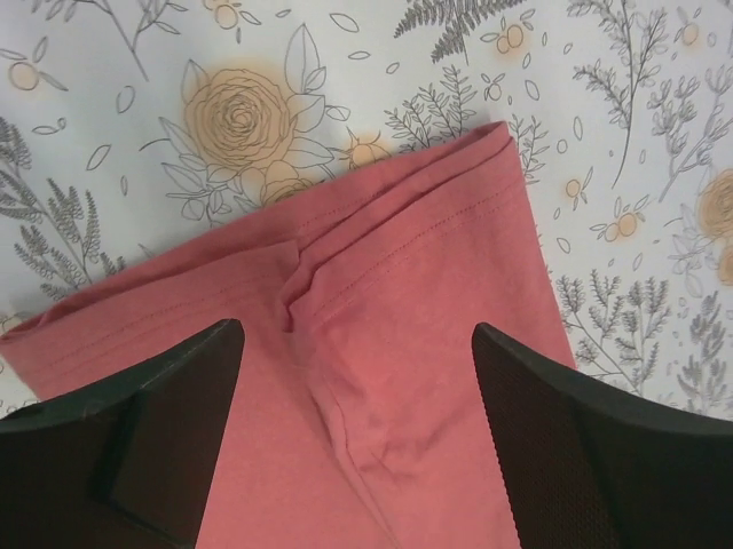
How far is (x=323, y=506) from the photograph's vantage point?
0.817 feet

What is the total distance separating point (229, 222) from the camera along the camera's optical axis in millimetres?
192

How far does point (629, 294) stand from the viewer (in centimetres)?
25.3

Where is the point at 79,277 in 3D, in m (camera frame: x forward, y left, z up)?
(0.185, 0.115, 0.001)

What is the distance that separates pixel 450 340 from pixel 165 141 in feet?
0.532

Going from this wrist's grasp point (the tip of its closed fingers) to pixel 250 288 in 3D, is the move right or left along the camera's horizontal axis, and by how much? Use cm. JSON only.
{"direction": "left", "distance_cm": 4.6}

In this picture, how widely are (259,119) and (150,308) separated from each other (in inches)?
3.65

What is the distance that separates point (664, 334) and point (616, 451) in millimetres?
251

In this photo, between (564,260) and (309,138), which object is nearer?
(309,138)

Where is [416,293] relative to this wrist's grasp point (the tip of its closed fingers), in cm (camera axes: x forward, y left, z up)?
(7.1, -3.0, 1.1)

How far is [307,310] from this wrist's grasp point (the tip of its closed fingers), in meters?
0.064

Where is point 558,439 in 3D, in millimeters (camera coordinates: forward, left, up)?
(85, -39, -31)

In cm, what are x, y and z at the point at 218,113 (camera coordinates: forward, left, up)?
(17.8, 5.6, 6.6)

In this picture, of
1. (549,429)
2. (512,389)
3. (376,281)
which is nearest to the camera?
(549,429)

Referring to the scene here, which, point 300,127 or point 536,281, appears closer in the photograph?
point 300,127

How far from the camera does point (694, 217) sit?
248 mm

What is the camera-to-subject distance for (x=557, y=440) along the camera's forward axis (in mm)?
86

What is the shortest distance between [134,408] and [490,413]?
94mm

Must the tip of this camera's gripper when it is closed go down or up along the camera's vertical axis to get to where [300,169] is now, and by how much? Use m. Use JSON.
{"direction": "up", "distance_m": 0.065}

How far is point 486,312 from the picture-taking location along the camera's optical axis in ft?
0.767

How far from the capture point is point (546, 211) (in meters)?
0.225

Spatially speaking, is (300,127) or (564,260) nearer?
(300,127)

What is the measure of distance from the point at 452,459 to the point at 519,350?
6.69 inches

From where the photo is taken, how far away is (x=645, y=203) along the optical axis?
0.237 metres

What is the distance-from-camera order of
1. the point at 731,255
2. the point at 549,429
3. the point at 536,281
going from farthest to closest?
the point at 731,255
the point at 536,281
the point at 549,429

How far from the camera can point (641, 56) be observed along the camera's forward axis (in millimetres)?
212

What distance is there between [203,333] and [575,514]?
0.332 feet
